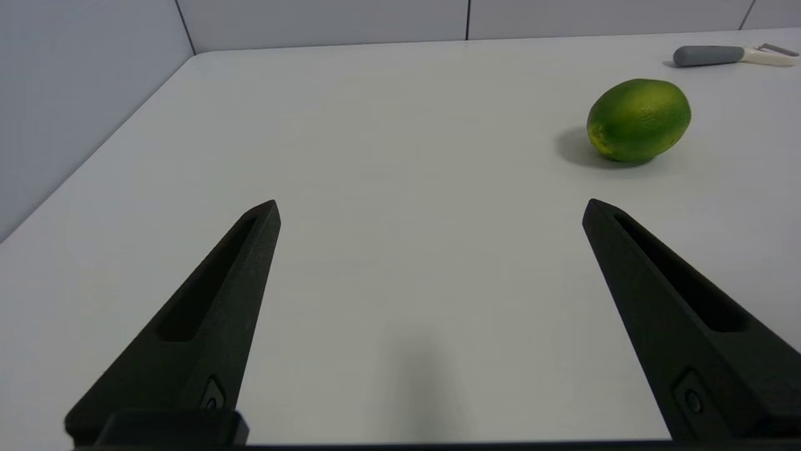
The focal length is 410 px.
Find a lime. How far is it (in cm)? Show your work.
Position in the image: (638, 121)
Edge pixels: (620, 83), (656, 155)
Size in the image = √((656 - 620)² + (155 - 83)²) = 80 px
Physical size ≈ 6.4 cm
Depth = focal length × physical size / size in the image = 410 × 6.4 / 80 = 32.8 cm
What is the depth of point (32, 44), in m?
0.33
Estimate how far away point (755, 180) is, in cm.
32.0
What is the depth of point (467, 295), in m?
0.24
